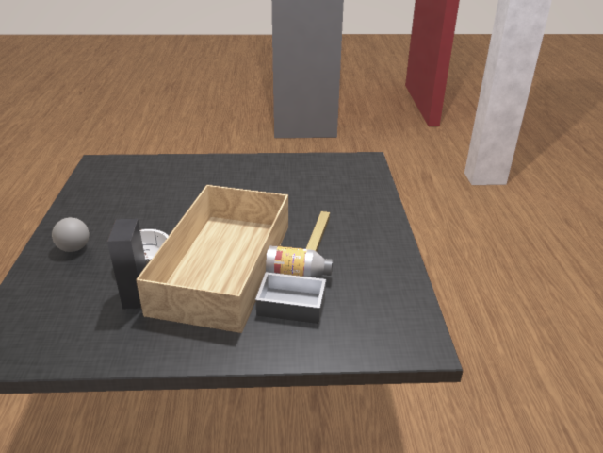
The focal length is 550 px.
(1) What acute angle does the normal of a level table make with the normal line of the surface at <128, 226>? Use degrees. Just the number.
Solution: 0
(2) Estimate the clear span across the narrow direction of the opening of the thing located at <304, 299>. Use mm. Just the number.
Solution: 64
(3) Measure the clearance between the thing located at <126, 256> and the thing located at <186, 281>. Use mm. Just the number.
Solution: 8
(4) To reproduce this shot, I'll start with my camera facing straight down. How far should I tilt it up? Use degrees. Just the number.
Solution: 56
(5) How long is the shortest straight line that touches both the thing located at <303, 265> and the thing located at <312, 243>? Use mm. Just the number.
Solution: 8
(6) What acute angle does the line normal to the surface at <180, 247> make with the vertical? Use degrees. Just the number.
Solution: 90
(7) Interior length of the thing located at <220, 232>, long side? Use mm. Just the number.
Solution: 313
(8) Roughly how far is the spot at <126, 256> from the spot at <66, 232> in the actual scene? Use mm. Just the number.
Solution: 228
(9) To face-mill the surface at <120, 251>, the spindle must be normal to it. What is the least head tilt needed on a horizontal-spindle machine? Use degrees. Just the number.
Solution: 0
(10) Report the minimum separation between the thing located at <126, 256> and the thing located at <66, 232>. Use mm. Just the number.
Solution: 144
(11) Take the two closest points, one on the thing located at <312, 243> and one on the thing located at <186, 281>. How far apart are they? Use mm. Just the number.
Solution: 56
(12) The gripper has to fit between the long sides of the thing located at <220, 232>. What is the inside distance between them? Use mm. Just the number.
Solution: 169
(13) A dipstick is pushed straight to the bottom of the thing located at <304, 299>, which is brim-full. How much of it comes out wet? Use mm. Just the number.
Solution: 31
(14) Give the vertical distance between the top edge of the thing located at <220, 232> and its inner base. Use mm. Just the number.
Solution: 77
